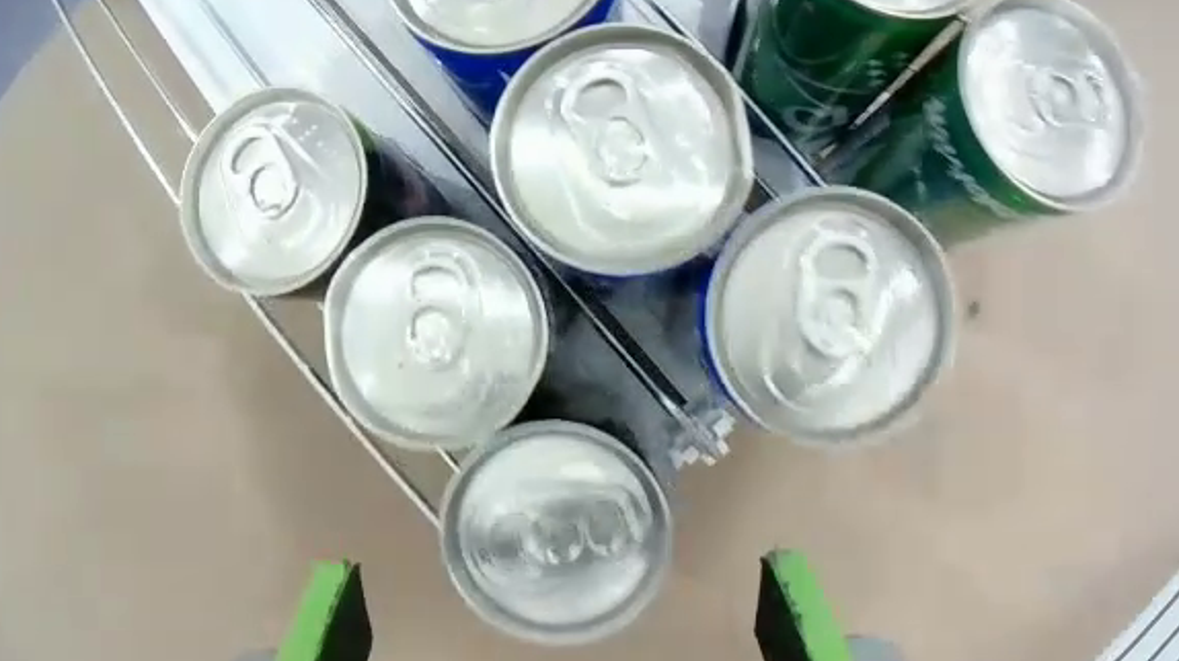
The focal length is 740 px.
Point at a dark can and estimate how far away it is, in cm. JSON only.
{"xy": [557, 530], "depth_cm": 16.2}
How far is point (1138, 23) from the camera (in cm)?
25.6
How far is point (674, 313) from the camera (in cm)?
27.1
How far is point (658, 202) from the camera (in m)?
0.142
